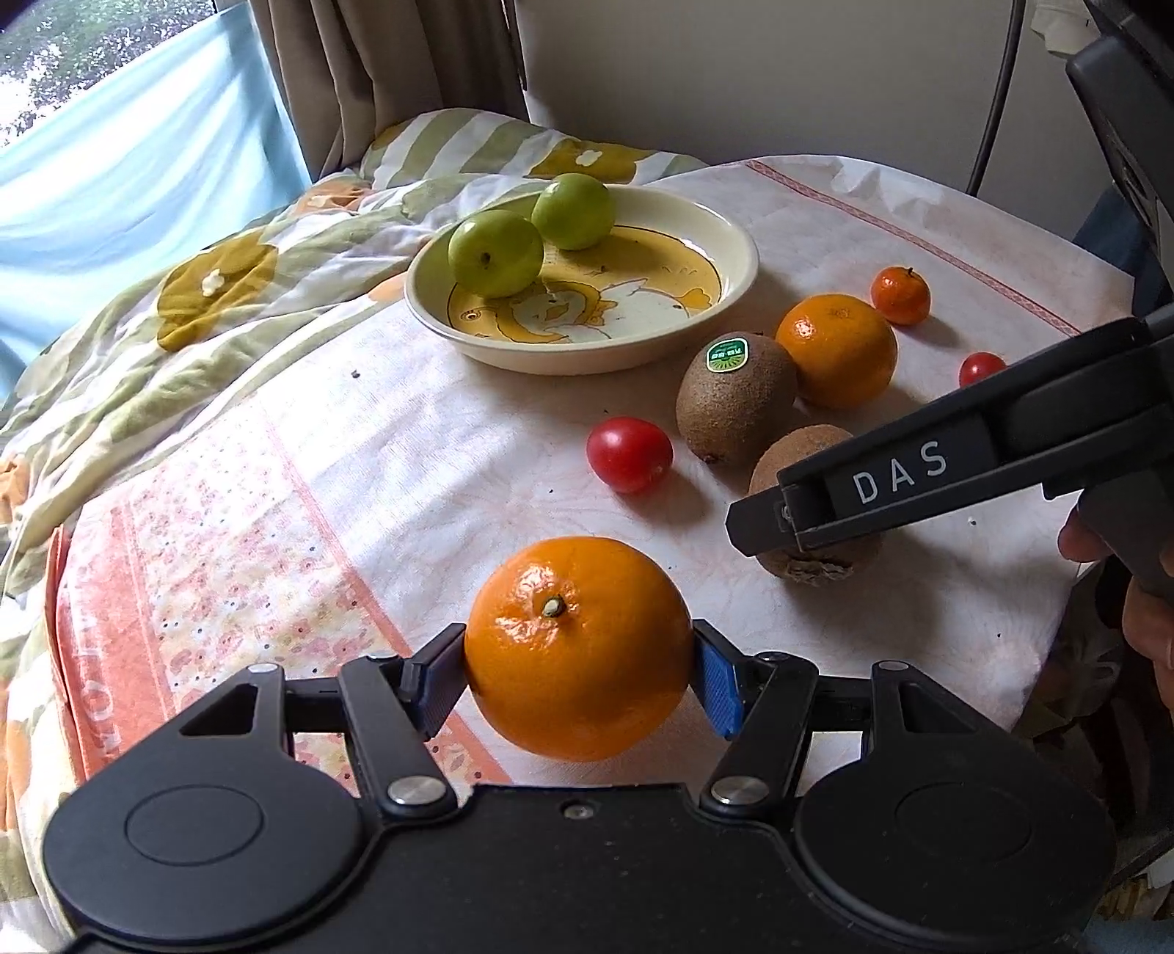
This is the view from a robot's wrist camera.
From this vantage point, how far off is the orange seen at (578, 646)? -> Around 11.7cm.
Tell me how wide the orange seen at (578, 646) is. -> I'd estimate 5.5cm.
